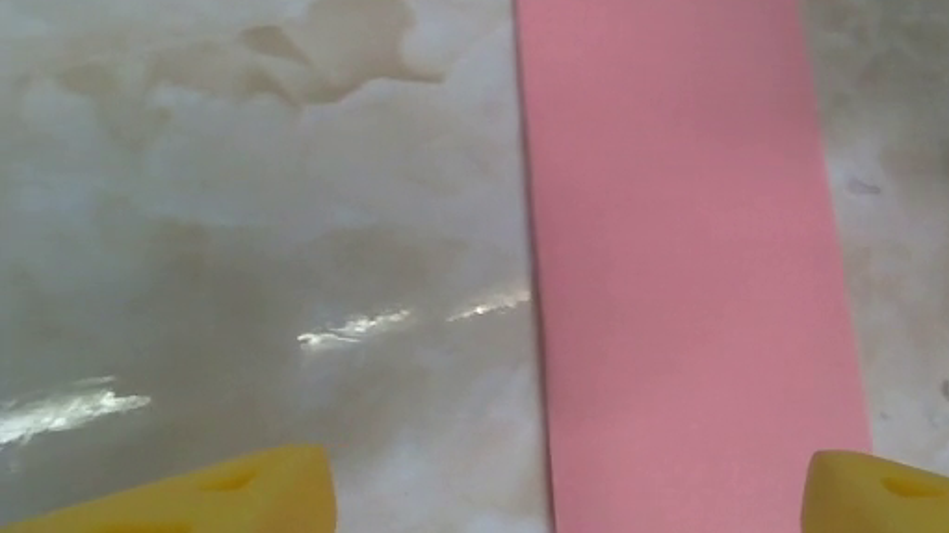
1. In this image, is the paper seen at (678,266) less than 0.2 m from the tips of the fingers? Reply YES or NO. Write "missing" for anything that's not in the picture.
YES.
